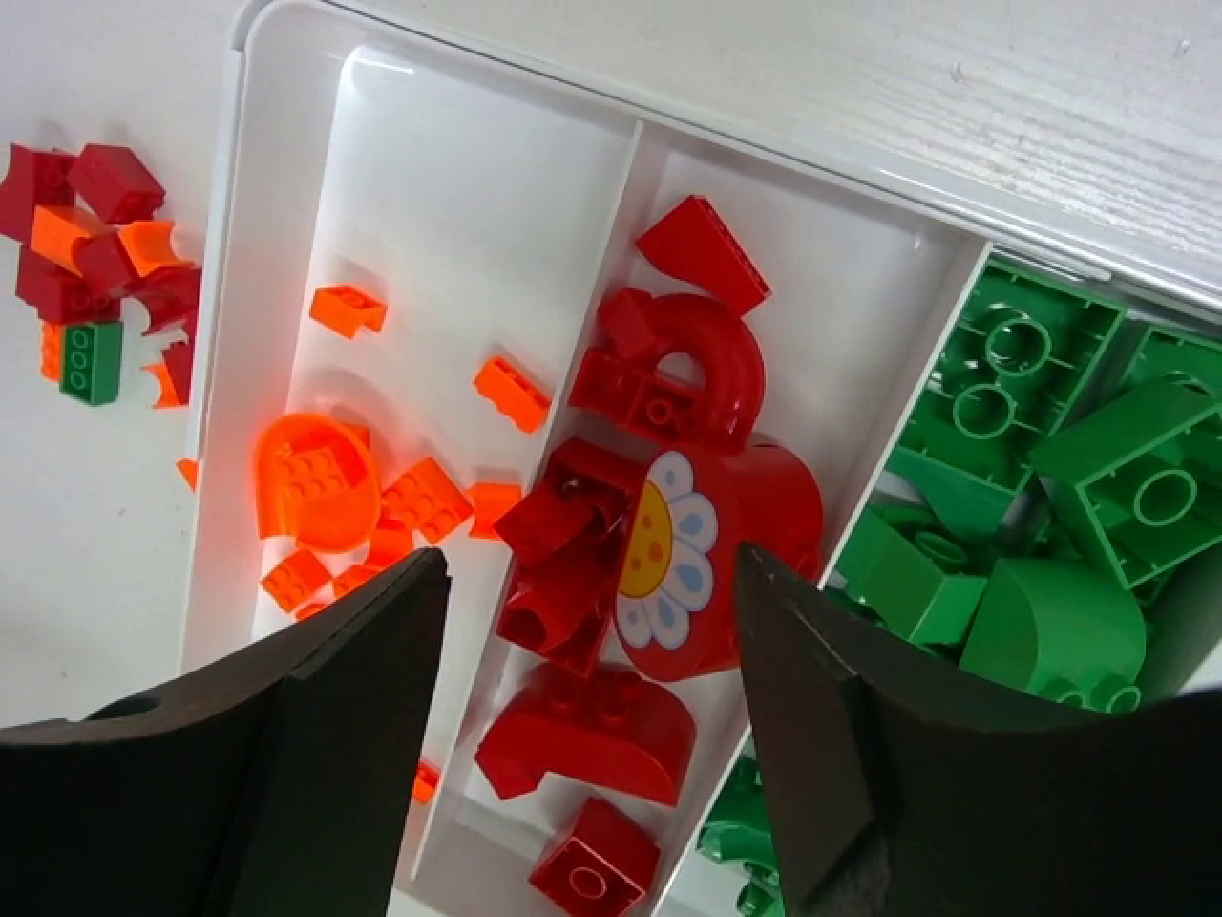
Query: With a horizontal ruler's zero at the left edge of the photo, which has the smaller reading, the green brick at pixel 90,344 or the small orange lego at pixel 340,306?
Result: The green brick.
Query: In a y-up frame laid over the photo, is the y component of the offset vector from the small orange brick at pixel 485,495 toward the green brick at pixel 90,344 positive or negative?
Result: Positive.
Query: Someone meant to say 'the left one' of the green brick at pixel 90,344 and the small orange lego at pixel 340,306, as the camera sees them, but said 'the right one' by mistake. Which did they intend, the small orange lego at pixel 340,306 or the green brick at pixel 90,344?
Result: The green brick.
